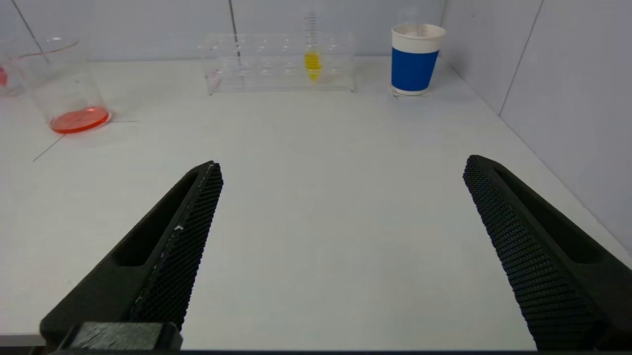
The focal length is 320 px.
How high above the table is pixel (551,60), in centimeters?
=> 9.6
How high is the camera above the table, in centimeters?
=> 21.5
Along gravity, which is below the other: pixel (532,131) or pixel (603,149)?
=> pixel (532,131)
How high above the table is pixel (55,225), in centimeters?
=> 0.0
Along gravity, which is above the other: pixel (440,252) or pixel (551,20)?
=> pixel (551,20)
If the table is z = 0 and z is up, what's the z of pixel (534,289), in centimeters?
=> 13.9
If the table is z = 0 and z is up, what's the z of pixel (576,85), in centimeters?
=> 8.8
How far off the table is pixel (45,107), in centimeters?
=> 3.8
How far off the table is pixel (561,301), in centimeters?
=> 14.6
